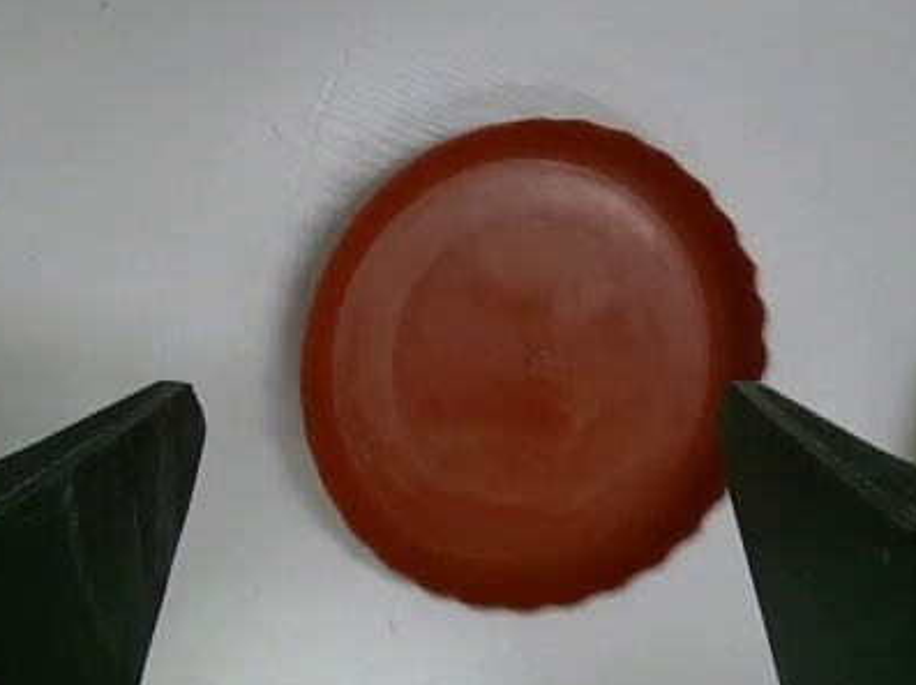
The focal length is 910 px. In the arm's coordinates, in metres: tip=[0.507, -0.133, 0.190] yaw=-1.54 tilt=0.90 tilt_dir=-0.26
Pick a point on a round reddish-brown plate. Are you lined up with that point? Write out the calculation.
Round reddish-brown plate: pixel (538, 317)
Going straight down, the gripper lands at: (312, 332)
Offset right in the picture ~ 0.084 m
Offset up in the picture ~ 0.002 m
Picture right, in the arm's axes = (cos(yaw), sin(yaw)) = (cos(-1.54), sin(-1.54)) = (0.031, -1.000)
Picture up, in the arm's axes = (-sin(yaw), cos(yaw)) = (1.000, 0.031)
Move = offset right * picture right + offset up * picture up = 0.084 * (0.031, -1.000) + 0.002 * (1.000, 0.031) = (0.005, -0.084) m
Target = tip + move = (0.507, -0.133) + (0.005, -0.084) = (0.512, -0.217) m
Length of the move = sqrt(0.005**2 + (-0.084)**2) = 0.084 m
Lined up (within 0.02 m)? 0.084 >= 0.02, so no
